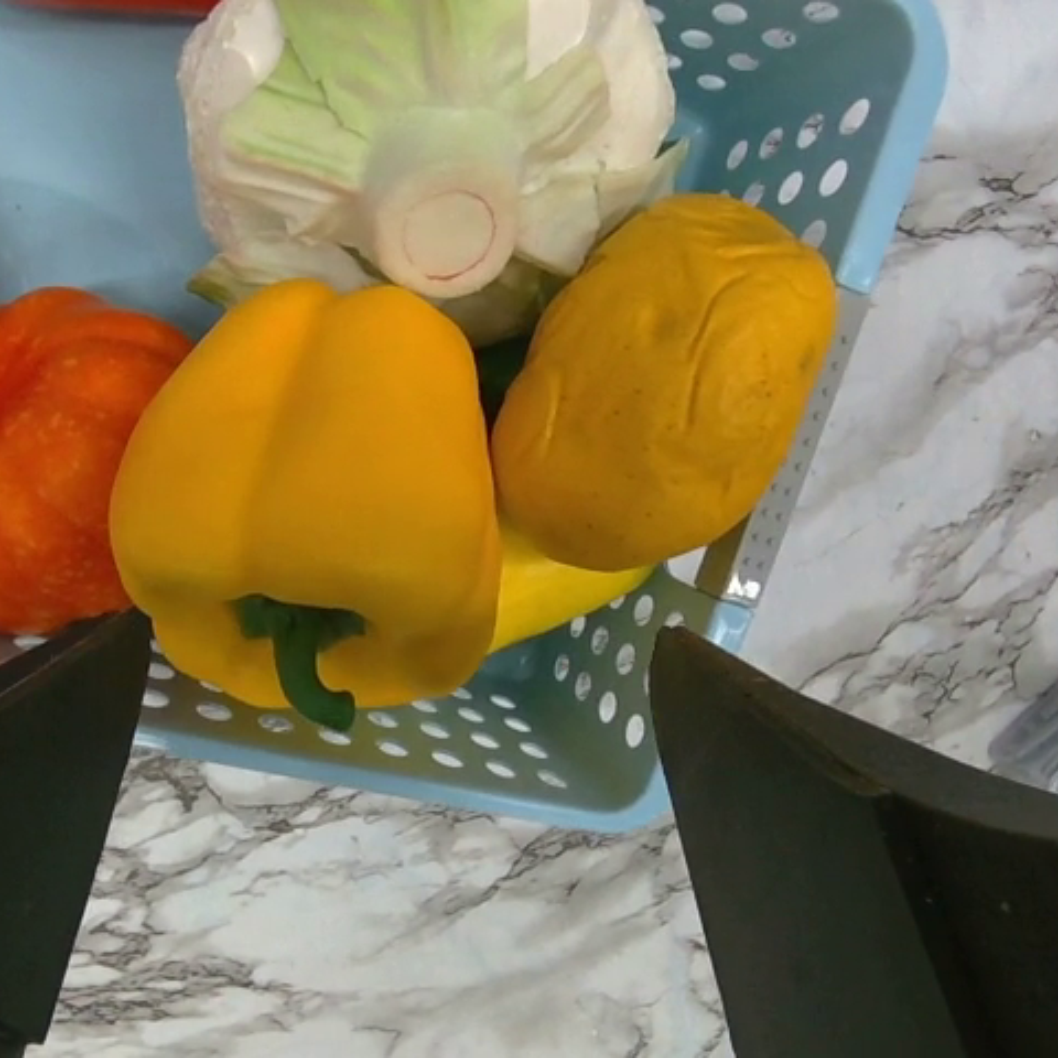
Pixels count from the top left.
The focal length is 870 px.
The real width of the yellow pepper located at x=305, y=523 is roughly 7 centimetres.
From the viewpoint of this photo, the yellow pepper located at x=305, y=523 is 14 centimetres away.
